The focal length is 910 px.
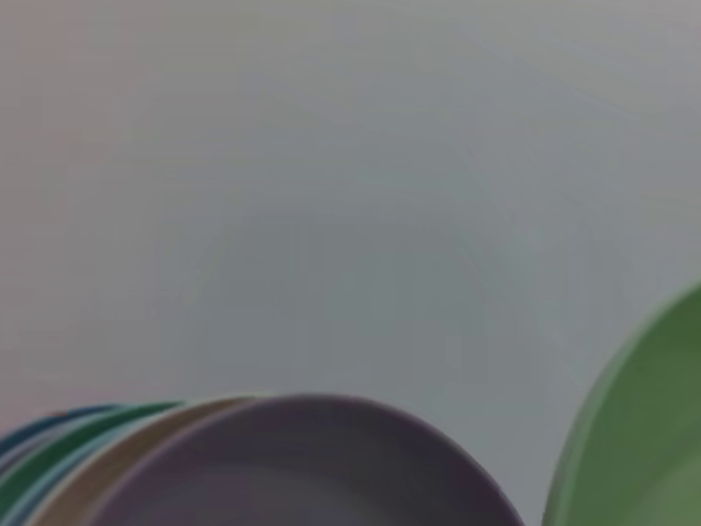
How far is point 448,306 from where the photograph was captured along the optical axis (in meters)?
0.54

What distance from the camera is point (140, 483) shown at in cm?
26.1

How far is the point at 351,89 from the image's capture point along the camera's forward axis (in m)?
0.54

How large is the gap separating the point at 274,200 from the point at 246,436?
0.24 m

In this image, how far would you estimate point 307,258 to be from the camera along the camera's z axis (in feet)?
1.67

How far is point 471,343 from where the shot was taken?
21.45 inches

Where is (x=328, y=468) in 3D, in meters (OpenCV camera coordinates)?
(-0.007, 0.069, 0.304)

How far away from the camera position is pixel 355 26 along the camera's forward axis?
54.5 centimetres

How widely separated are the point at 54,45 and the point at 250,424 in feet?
0.90

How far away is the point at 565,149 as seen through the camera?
0.60m

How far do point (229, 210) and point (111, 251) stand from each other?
0.221 ft

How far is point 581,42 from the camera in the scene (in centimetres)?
61.3

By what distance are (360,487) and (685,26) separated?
478 mm

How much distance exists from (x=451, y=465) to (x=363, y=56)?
11.75 inches

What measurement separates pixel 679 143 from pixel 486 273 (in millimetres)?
185

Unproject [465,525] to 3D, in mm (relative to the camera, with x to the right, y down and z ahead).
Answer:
(41, 94, 323)

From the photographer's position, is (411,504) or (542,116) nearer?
(411,504)

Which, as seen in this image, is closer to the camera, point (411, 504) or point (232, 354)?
point (411, 504)

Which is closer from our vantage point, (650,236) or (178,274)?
(178,274)

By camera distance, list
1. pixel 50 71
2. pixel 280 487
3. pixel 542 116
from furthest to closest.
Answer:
1. pixel 542 116
2. pixel 50 71
3. pixel 280 487

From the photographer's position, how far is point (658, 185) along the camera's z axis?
62.2 centimetres

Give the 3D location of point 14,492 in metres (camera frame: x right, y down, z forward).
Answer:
(-0.119, 0.082, 0.322)

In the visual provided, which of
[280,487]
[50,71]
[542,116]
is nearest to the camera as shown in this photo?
[280,487]
